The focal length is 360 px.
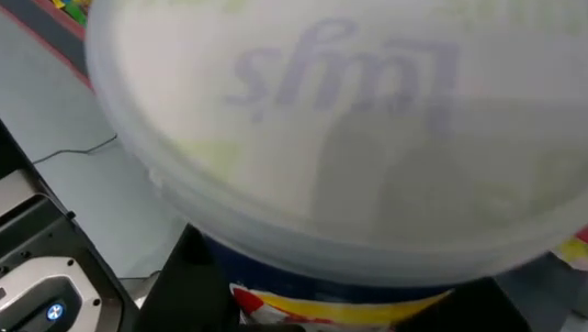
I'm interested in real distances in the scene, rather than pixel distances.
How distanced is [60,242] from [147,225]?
2.837 ft

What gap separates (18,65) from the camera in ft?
5.330

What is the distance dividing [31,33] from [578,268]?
2.130m

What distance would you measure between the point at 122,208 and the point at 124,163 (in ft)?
0.606

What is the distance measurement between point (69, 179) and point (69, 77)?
50.6 cm

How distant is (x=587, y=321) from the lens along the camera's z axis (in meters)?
1.053

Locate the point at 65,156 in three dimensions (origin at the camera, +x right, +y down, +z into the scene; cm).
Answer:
(-93.4, -3.7, 143.2)

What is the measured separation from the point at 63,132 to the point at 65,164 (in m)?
0.152

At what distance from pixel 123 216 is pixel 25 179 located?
88.4 centimetres

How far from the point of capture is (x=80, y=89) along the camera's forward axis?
154.2 cm

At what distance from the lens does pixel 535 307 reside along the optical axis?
589mm

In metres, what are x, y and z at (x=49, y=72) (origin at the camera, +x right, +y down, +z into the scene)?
(-1.112, -0.427, 1.597)

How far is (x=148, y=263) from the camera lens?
1.186 m

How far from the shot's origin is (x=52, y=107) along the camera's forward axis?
1523mm

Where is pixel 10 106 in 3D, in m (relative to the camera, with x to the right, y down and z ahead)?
(-1.253, -0.264, 1.541)

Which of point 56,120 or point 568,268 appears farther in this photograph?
point 56,120

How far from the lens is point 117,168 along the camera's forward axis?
137.2 centimetres

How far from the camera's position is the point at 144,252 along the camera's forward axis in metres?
1.205

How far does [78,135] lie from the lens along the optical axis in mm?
1455
